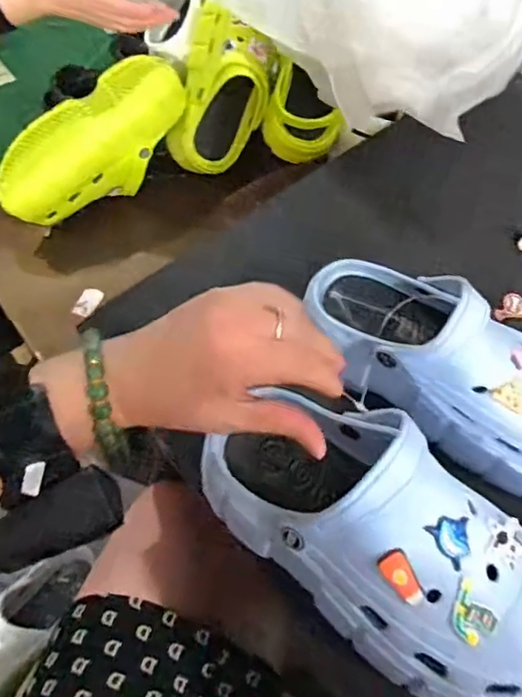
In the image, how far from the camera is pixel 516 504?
47.2 centimetres

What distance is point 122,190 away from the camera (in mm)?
712

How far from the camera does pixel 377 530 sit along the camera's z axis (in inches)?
13.64

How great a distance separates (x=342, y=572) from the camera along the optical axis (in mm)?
365

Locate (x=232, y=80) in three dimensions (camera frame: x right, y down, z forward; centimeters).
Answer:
(-3.6, -34.1, 66.0)

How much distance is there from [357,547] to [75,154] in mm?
536

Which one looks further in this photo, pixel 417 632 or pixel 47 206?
pixel 47 206

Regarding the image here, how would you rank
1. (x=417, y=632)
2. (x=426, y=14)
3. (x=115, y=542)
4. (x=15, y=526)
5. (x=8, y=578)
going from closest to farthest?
(x=15, y=526), (x=417, y=632), (x=426, y=14), (x=115, y=542), (x=8, y=578)

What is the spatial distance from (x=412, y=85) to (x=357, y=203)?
14.6cm

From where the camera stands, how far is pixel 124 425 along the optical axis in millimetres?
335

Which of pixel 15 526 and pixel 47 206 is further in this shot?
pixel 47 206

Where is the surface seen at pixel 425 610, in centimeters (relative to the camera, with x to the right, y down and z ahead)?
(9.2, 13.9, 35.1)

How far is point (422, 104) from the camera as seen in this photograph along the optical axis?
58.3 cm

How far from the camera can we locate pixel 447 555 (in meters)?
0.348

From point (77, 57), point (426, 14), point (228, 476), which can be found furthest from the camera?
point (77, 57)

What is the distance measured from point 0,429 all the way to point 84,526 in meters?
0.067

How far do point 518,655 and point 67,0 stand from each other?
747 mm

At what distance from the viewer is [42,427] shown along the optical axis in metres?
0.324

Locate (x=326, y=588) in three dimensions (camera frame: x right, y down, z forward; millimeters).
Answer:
(40, 138, 379)

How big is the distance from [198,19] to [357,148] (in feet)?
0.938

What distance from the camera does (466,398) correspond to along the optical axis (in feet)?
1.343

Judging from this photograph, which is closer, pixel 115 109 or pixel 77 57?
pixel 115 109

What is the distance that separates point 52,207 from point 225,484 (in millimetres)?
441
